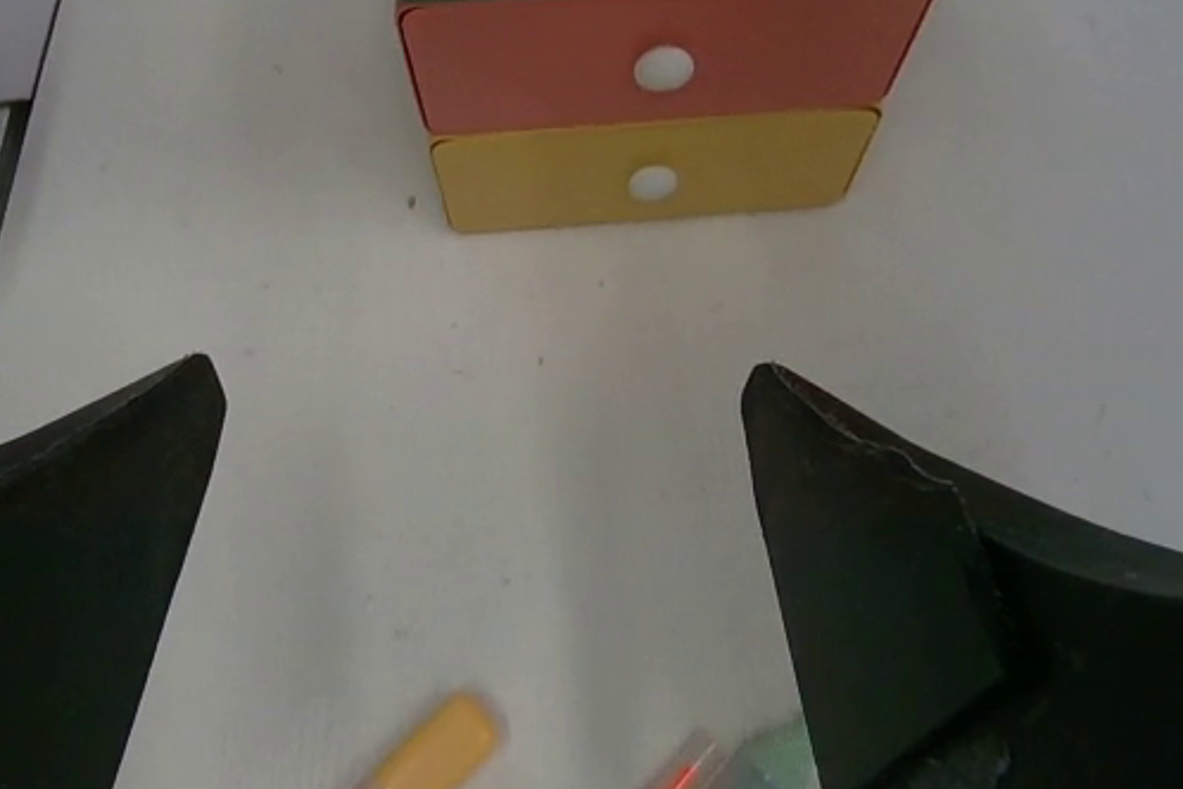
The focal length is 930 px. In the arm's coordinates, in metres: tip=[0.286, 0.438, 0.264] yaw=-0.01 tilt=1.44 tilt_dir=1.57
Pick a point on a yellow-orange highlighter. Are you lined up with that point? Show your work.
Yellow-orange highlighter: pixel (412, 768)
Going straight down, the gripper lands at: (526, 658)
Offset right in the picture ≈ -0.039 m
Offset up in the picture ≈ -0.038 m
Picture right, in the arm's axes = (cos(yaw), sin(yaw)) = (cos(-0.01), sin(-0.01)) = (1.000, -0.010)
Picture up, in the arm's axes = (-sin(yaw), cos(yaw)) = (0.010, 1.000)
Move = offset right × picture right + offset up × picture up = -0.039 × (1.000, -0.010) + (-0.038) × (0.010, 1.000) = (-0.039, -0.038) m
New position = tip + move = (0.286, 0.438) + (-0.039, -0.038) = (0.247, 0.400) m
Length of the move = √((-0.039)² + (-0.038)²) = 0.054 m
Lined up (within 0.02 m)? 0.054 ≥ 0.02, so no
